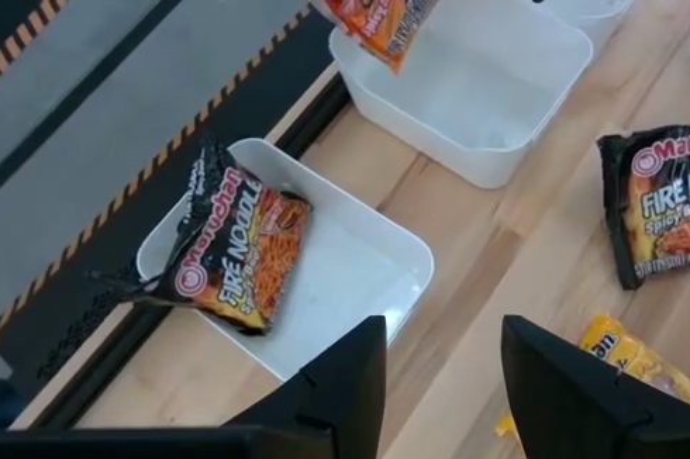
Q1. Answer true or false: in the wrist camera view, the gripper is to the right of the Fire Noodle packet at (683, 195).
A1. false

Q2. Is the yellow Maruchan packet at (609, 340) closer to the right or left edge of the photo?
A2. right

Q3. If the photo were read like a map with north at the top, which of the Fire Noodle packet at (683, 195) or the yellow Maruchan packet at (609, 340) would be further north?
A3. the Fire Noodle packet

